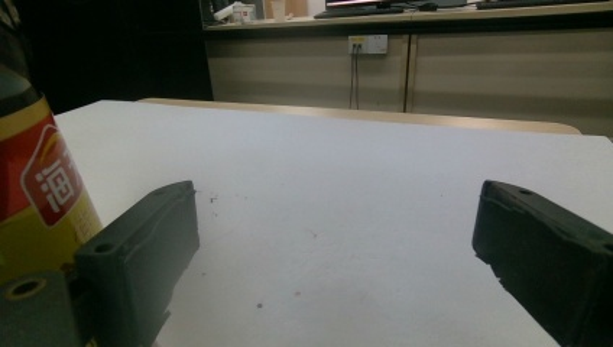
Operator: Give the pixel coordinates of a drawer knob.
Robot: I can't spot any drawer knob.
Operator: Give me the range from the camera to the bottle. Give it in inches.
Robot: Somewhere near 2.3 inches.
